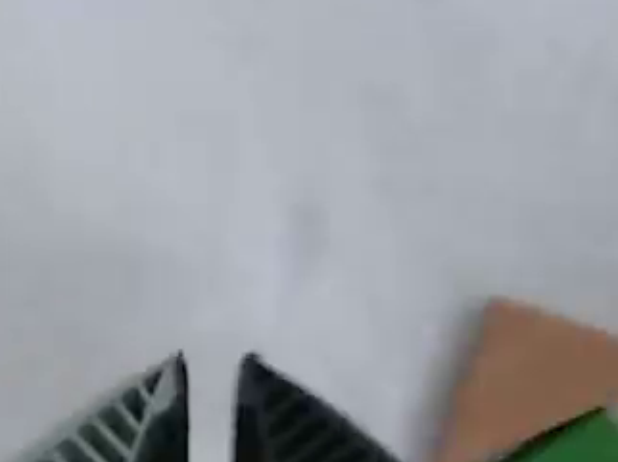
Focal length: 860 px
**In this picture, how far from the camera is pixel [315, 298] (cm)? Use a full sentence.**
In camera coordinates, pixel [315, 298] has a depth of 15.9 cm.

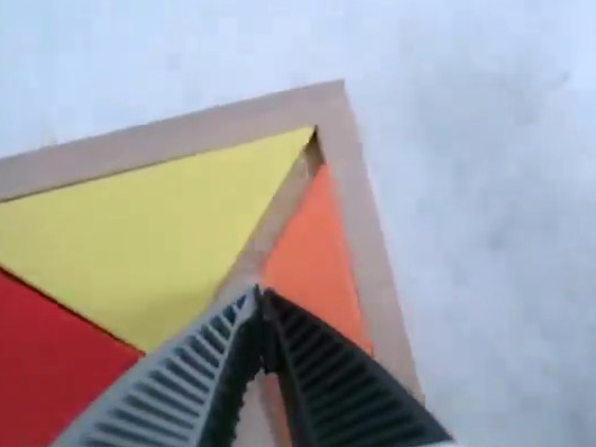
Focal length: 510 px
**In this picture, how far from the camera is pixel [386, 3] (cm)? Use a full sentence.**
In camera coordinates, pixel [386, 3] has a depth of 13.6 cm.

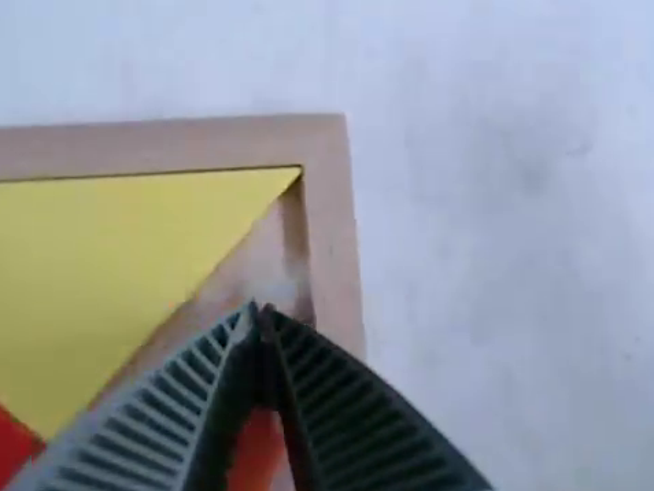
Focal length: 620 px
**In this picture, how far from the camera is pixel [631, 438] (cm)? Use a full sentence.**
In camera coordinates, pixel [631, 438] has a depth of 14.0 cm.

